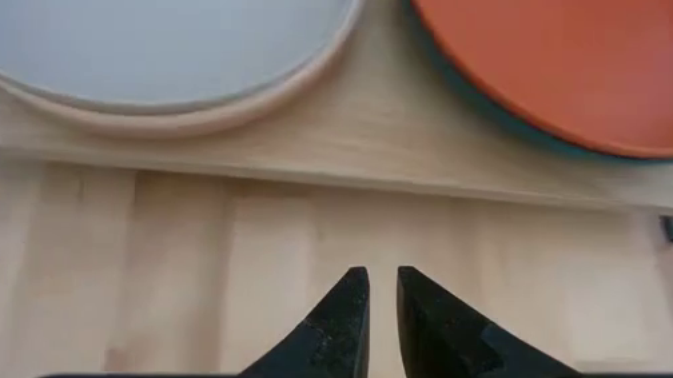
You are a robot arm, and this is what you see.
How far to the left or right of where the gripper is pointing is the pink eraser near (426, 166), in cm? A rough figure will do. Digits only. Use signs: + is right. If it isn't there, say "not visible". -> not visible
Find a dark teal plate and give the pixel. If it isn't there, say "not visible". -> (482, 92)
